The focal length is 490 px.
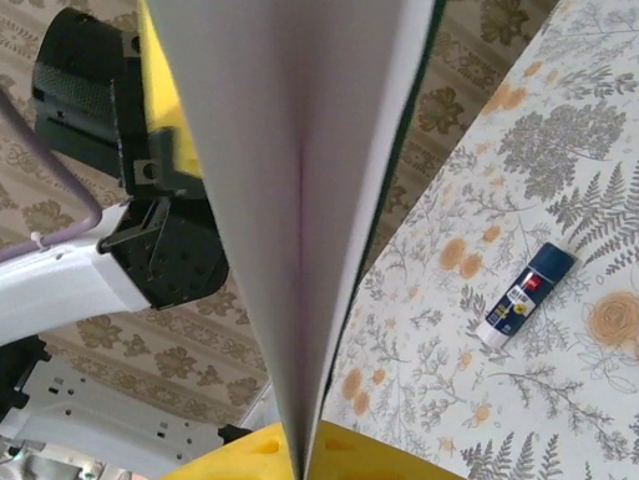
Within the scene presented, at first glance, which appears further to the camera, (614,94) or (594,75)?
(594,75)

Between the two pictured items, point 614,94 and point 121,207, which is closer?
point 121,207

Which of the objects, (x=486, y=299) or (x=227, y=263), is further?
(x=486, y=299)

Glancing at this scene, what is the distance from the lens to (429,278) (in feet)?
1.86

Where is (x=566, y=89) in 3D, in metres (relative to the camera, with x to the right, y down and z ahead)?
(0.254, -0.155, 0.518)

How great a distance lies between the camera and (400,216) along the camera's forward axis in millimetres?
768

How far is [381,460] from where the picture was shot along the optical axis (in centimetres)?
7.2

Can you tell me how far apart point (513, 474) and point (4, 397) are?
0.40 meters

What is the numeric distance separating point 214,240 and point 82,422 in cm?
25.2

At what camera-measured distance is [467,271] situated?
0.52 m

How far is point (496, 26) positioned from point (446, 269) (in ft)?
1.20

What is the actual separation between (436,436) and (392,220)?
1.277 ft

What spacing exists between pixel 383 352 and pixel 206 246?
1.173 feet

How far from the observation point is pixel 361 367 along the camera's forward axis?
1.980ft

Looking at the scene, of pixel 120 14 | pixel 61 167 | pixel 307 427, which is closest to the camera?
pixel 307 427

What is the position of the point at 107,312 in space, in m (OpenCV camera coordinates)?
(-0.138, 0.047, 0.309)

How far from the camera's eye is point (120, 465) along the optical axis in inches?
16.74

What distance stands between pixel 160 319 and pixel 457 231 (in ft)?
1.58

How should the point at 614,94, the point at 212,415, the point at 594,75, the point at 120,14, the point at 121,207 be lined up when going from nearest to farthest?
the point at 121,207 < the point at 614,94 < the point at 594,75 < the point at 120,14 < the point at 212,415

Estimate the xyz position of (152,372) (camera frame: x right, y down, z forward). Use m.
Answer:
(-0.283, 0.224, 0.803)

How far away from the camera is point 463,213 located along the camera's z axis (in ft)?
1.87

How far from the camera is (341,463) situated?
2.82 inches

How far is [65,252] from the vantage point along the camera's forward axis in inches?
11.78
